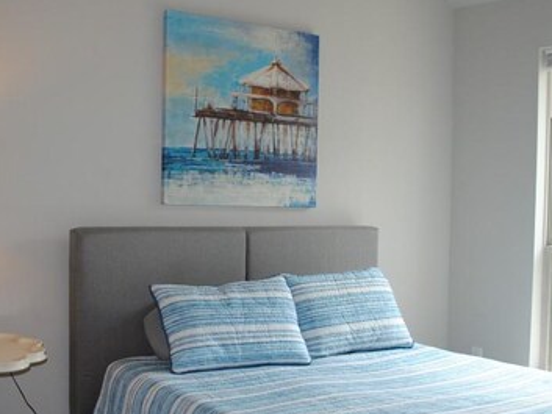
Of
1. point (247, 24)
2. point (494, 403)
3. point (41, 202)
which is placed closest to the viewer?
point (494, 403)

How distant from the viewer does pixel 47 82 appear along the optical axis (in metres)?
3.33

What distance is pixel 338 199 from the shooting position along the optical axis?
431 centimetres

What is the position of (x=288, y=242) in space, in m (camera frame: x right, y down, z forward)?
(0.06, 0.18, 3.91)

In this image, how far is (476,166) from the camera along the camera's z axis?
185 inches

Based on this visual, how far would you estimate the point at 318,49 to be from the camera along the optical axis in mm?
4186

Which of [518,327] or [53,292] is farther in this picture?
[518,327]

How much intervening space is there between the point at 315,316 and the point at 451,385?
721mm

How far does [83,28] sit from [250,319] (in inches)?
56.6

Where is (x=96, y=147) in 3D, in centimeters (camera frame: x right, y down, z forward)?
(-79, -26, 346)

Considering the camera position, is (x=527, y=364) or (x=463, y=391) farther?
(x=527, y=364)

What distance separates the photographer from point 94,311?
328 centimetres

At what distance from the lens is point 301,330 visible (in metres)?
3.42

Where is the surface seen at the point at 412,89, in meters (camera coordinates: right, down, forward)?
(0.78, -0.67, 4.64)

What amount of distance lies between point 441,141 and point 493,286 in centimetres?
91

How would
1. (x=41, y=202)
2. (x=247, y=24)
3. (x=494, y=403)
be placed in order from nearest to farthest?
(x=494, y=403) → (x=41, y=202) → (x=247, y=24)

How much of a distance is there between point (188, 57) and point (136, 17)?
29 centimetres

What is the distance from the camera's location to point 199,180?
12.3ft

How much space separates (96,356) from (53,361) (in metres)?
0.22

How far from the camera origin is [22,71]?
3.28 meters

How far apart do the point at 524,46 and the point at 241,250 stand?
1.99 meters

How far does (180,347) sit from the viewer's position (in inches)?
119

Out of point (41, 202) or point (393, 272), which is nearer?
point (41, 202)
